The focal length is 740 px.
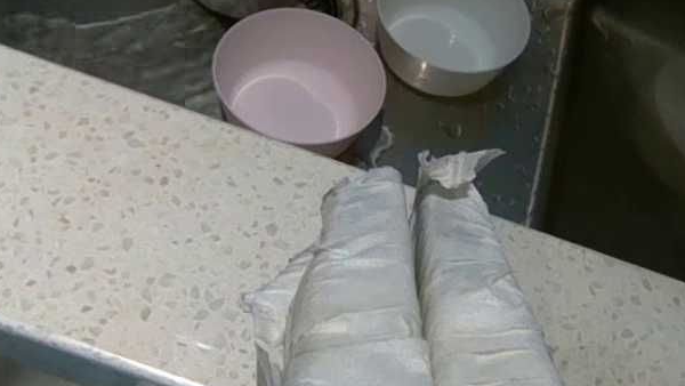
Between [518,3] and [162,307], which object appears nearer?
[162,307]

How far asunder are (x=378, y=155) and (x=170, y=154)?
1.017ft

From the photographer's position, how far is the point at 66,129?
258mm

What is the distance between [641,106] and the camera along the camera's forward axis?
0.437m

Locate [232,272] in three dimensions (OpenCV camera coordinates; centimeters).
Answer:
(-3.6, 2.6, 24.1)

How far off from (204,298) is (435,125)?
0.371 metres

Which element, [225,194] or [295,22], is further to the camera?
[295,22]

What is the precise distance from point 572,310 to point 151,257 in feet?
0.476

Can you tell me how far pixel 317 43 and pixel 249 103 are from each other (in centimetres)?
6.9

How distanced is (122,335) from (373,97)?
1.164 feet

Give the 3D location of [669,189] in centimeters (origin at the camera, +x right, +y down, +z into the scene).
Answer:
(16.0, -0.2, 36.1)

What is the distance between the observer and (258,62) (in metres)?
0.557

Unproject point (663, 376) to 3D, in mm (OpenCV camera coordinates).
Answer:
(110, 63, 247)

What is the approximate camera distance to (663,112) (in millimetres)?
404

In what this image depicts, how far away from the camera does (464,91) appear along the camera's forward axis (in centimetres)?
58.3

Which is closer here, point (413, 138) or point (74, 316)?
point (74, 316)

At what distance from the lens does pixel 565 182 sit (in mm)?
522

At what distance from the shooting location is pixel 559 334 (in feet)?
0.826

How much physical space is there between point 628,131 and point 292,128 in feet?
0.753

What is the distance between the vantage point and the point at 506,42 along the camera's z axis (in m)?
0.600

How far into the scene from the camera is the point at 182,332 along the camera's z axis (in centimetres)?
22.8
